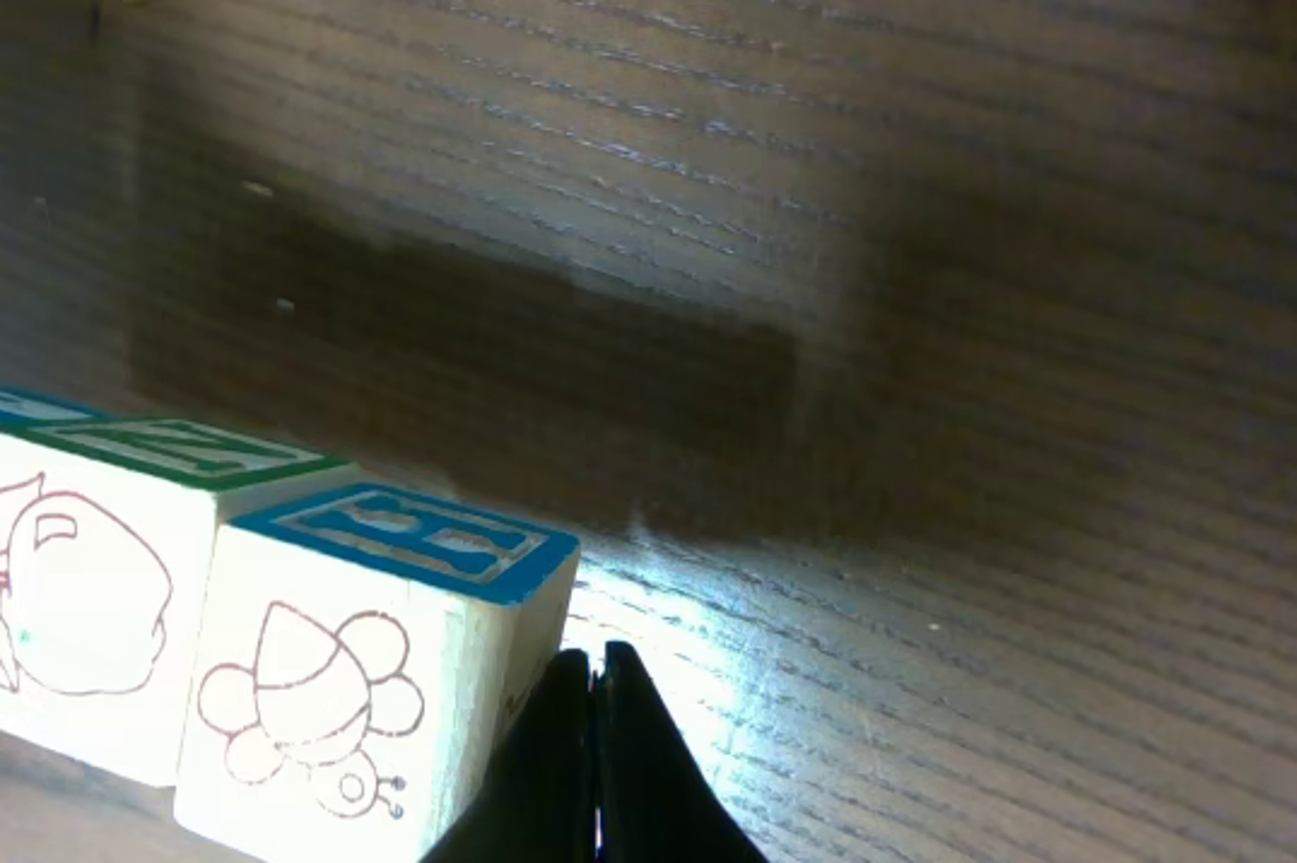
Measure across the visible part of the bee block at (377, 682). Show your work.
Real size ≈ 3.1 cm
Endpoints: (201, 647), (515, 710)
Size in pixels = √((515 - 201)² + (710 - 647)²) = 320 px
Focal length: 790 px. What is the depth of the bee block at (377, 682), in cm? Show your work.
Distance = focal length × real size / size in pixels = 790 × 3.1 / 320 = 7.7 cm
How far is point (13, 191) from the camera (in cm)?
13.1
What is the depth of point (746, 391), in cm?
10.5
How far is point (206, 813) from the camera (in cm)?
7.8
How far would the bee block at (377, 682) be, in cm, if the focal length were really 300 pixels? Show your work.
Distance = focal length × real size / size in pixels = 300 × 3.1 / 320 = 2.9 cm
